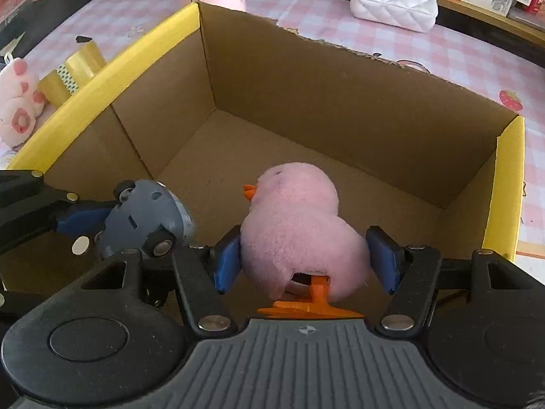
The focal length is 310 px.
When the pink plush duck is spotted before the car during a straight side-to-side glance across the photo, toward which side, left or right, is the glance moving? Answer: left
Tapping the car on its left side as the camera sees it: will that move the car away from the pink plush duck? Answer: no
